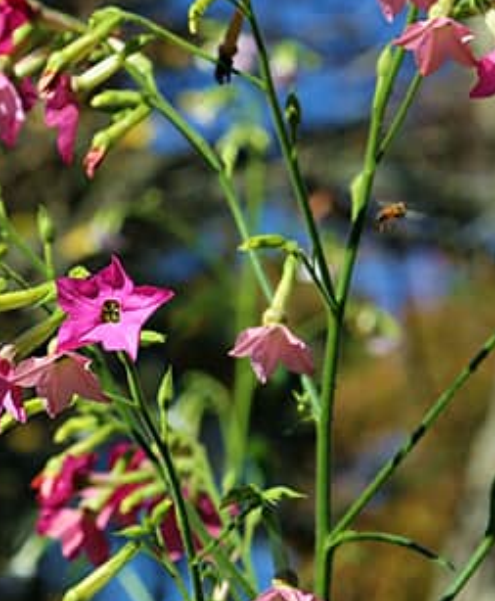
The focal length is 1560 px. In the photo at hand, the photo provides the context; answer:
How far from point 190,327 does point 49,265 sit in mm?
805

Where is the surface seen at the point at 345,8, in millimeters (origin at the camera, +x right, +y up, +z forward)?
(436, 1298, 6935)

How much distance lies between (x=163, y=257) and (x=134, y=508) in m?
6.21

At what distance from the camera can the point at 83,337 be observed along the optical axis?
0.90 metres

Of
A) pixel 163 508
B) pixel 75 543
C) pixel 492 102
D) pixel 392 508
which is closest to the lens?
pixel 163 508

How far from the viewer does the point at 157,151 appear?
565 cm

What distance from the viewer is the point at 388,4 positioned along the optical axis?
3.29 ft

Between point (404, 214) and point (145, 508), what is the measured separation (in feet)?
1.10

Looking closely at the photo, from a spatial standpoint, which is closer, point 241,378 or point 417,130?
point 241,378

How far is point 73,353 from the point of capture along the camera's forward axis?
3.06 feet

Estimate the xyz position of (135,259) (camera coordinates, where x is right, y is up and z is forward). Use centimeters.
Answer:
(-43, 16, 601)

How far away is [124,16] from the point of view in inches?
42.8

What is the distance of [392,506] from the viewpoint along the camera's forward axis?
1090 cm

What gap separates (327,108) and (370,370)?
210 inches

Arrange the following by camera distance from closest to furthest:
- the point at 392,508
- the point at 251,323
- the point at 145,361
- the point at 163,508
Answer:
the point at 163,508
the point at 251,323
the point at 145,361
the point at 392,508

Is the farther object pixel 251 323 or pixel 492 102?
pixel 492 102

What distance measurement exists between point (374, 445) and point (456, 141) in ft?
16.0

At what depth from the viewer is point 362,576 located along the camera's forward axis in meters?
10.9

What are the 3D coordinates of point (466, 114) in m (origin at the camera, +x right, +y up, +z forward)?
(1.10, 0.93, 7.80)

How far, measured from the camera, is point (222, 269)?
6.24 feet

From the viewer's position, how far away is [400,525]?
1075 cm

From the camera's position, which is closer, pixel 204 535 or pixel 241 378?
pixel 204 535

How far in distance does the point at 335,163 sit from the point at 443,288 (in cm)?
666
